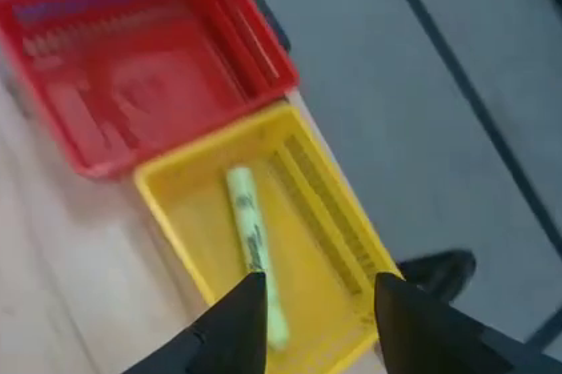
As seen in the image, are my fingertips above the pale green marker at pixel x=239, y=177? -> Nope.
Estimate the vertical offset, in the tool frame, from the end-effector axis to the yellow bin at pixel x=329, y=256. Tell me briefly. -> It's 8.1 cm down in the gripper's frame.
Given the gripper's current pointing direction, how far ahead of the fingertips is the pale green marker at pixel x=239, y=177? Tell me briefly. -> About 18.7 cm.
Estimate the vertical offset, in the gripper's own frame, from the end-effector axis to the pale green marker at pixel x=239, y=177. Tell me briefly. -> The gripper should go 2.5 cm down.
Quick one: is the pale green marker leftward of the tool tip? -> yep
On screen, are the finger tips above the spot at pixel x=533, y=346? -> Yep.
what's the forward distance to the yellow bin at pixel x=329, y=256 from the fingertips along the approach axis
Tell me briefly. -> It's 18.1 cm.
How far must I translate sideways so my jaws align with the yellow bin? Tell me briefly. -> Just about 2.4 cm right.
